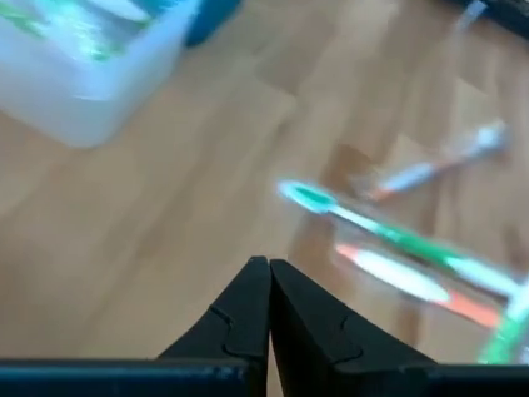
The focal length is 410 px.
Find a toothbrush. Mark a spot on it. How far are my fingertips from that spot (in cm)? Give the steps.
Where the fingertips would meet: pixel (267, 283), depth ≈ 11.0 cm
Toothbrush: pixel (390, 271), depth ≈ 24.5 cm
Forward = object depth - fingertip depth = 24.5 - 11.0 = 13.5 cm
Right of the fingertips ≈ 8.7 cm
Down from the fingertips ≈ 1.7 cm
Total distance = √(forward² + right² + down²) = √(13.5² + 8.7² + 1.7²) = 16.2 cm
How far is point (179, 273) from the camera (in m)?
0.208
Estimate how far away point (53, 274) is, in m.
0.188
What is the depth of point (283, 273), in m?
0.093
